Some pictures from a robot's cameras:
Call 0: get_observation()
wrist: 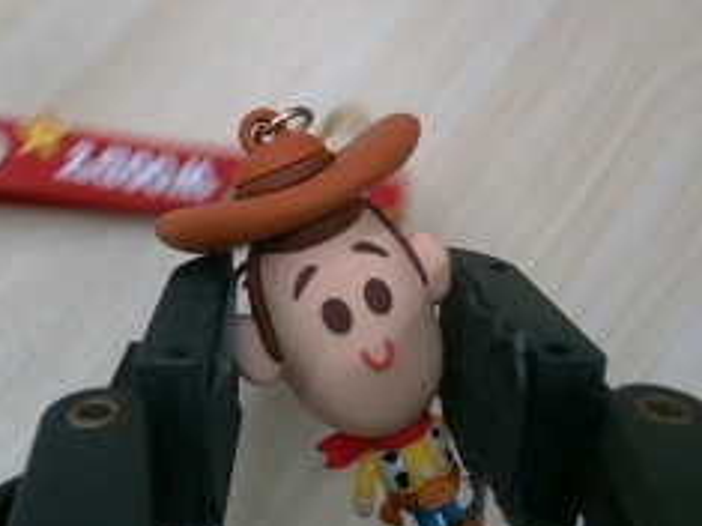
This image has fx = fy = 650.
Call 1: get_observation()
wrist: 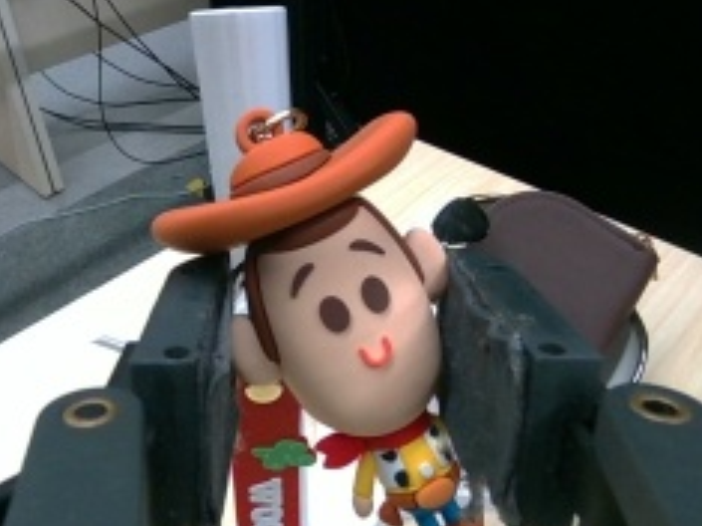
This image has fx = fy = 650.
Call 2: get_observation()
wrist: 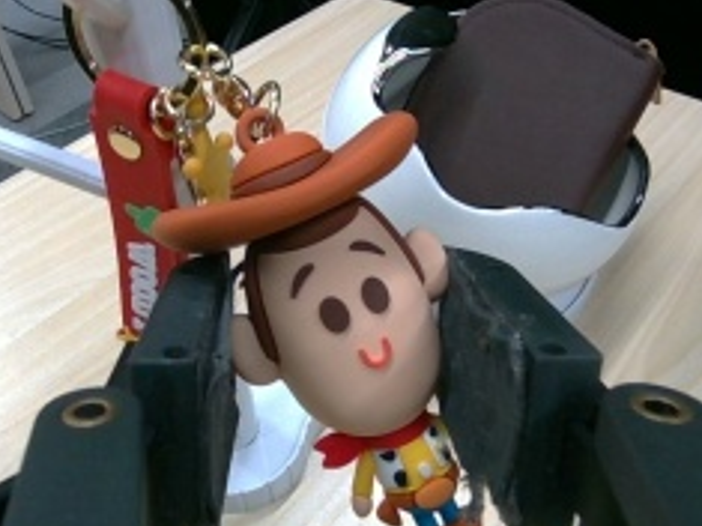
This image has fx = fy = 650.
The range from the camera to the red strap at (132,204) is 15.6cm.
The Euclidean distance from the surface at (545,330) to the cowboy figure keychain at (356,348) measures 2.2cm.
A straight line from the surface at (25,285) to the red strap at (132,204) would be 20.3cm long.
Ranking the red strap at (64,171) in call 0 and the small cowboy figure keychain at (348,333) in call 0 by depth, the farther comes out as the red strap.
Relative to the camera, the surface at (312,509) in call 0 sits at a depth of 13.1cm.
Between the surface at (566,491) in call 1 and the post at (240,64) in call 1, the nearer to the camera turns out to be the surface at (566,491) in call 1.
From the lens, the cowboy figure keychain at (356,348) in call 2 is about 7.7cm away.
